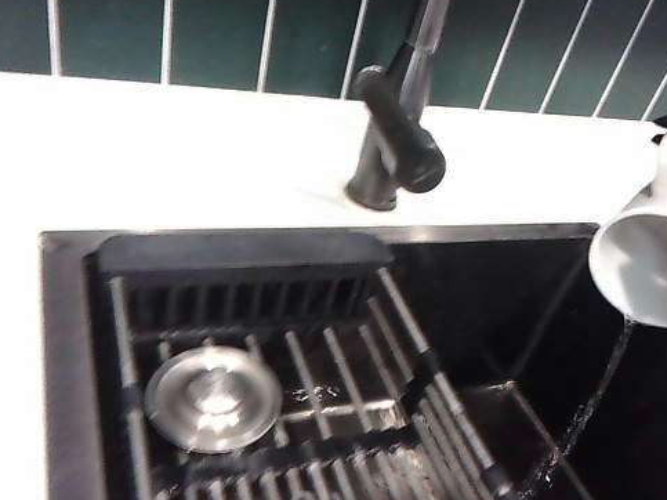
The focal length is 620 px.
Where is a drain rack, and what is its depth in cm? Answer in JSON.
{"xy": [374, 434], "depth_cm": 44.3}
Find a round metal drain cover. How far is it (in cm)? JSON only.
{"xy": [211, 397], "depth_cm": 41.1}
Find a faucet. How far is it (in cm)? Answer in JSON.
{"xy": [402, 158], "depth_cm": 45.6}
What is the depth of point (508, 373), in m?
0.703
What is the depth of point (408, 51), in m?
0.475
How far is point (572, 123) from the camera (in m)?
0.697
